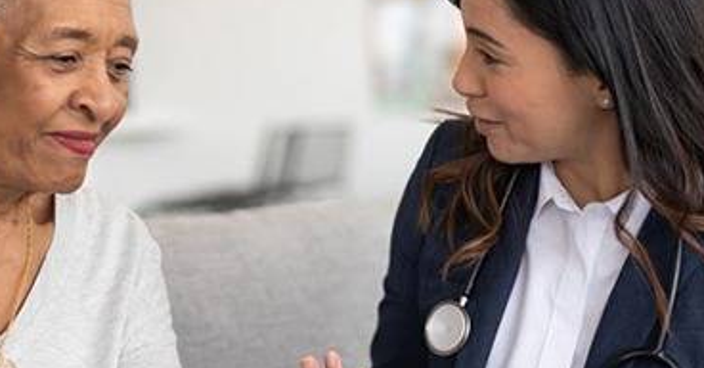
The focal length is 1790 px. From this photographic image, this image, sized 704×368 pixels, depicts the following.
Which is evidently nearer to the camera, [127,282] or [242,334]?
[127,282]

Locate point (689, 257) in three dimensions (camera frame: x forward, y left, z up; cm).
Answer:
(199, -37, -8)

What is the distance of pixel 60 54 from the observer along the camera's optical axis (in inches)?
66.8

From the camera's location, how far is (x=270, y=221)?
8.30ft

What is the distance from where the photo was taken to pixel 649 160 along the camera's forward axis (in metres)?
1.99

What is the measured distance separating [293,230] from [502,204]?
481mm

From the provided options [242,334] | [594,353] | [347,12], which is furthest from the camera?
[347,12]

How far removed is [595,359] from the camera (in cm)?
199

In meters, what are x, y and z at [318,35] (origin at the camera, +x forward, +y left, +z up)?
(6.83, 0.13, 0.57)

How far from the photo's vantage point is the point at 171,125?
688cm

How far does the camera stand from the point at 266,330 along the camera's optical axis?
2.41 metres

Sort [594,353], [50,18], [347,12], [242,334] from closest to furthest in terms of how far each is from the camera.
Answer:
1. [50,18]
2. [594,353]
3. [242,334]
4. [347,12]

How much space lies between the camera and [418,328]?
2198mm

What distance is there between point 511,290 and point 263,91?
486 centimetres

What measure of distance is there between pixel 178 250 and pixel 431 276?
15.5 inches

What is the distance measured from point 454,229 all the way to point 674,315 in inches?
11.8

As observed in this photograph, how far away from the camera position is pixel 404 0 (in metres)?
6.83

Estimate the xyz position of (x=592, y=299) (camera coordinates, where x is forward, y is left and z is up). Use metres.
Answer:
(2.05, -0.27, -0.13)

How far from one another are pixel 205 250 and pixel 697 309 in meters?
0.72

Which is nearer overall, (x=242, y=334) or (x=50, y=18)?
(x=50, y=18)

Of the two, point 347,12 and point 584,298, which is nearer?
point 584,298

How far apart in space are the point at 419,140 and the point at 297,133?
0.77 meters

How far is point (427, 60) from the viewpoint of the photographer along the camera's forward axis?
6835mm
